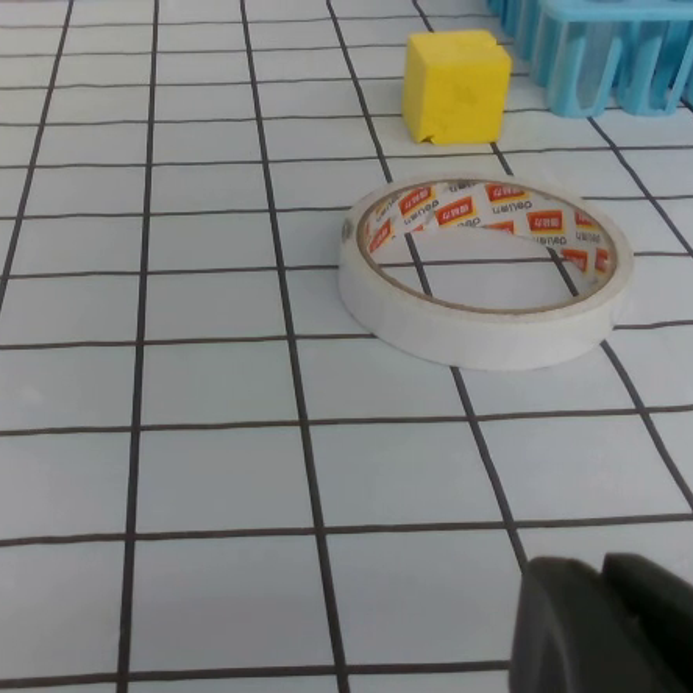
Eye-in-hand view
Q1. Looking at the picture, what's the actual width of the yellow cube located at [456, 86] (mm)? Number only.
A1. 47

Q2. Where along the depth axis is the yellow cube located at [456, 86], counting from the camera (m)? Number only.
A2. 0.406

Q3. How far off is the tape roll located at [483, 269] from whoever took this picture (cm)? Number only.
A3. 34.6

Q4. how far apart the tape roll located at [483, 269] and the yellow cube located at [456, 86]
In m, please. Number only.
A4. 0.104

